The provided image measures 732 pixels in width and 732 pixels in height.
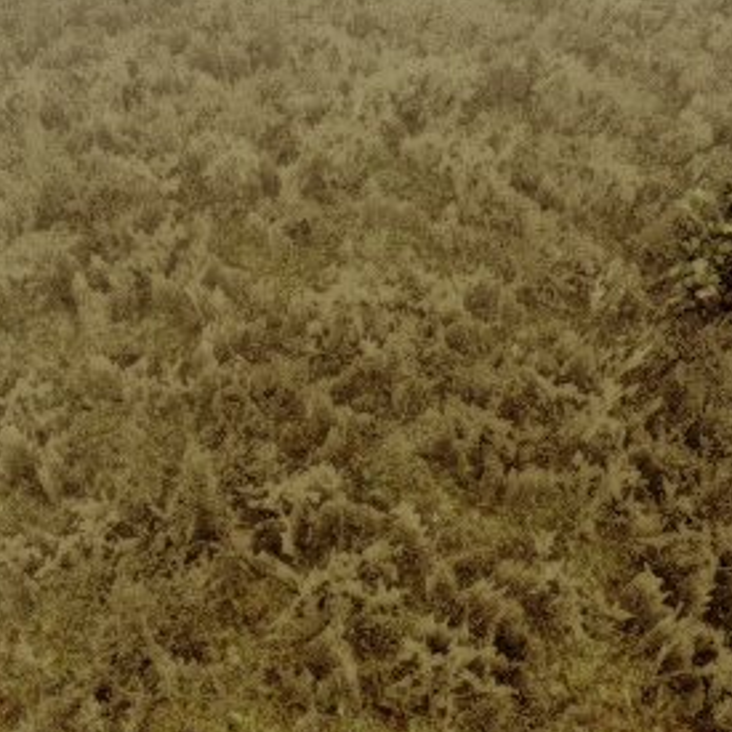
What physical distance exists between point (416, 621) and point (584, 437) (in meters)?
1.38

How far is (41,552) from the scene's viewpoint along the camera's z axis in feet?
15.2

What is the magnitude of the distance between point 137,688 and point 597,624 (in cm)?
230

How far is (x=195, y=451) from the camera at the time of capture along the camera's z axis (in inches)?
175

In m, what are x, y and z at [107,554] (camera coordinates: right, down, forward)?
(-1.44, 1.00, 4.83)

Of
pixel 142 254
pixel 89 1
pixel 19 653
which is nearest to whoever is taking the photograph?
pixel 19 653

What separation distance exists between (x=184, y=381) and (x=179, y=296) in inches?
22.5

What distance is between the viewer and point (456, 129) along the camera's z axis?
20.8ft

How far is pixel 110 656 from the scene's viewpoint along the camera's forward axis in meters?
4.32

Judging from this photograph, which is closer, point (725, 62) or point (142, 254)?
point (142, 254)

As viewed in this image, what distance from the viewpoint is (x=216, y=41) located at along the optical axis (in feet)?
21.8

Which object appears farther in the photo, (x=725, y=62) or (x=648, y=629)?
(x=725, y=62)

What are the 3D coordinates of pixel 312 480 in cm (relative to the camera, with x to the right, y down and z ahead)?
(-32, 56, 478)

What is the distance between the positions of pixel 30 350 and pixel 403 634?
278 cm

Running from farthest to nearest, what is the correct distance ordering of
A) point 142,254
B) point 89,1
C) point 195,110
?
1. point 89,1
2. point 195,110
3. point 142,254

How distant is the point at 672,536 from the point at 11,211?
14.5ft

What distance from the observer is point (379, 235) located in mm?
6017

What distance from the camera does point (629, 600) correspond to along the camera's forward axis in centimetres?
498

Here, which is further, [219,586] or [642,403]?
[642,403]

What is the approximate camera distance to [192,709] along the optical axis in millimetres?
4532

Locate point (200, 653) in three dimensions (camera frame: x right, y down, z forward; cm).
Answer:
(-88, 140, 466)

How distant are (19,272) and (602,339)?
3.78 metres

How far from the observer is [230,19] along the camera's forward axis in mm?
6747
